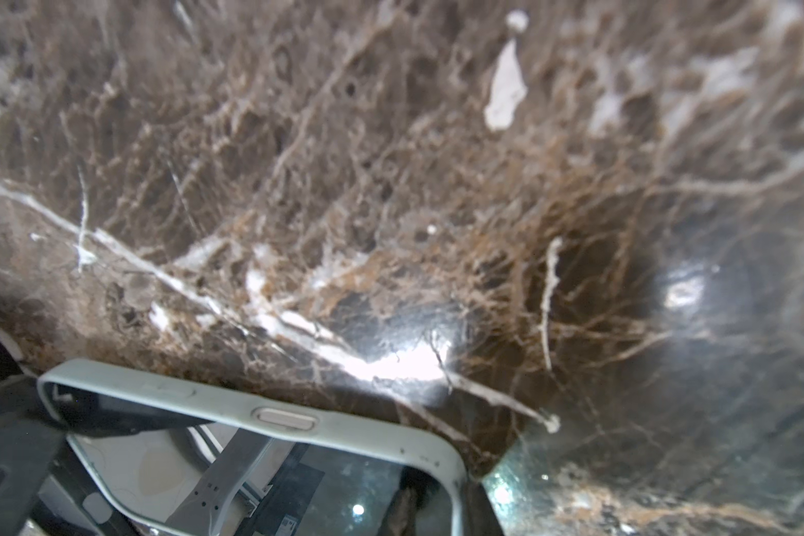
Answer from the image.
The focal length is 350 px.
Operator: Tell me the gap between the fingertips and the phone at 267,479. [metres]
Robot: About 0.063 m.
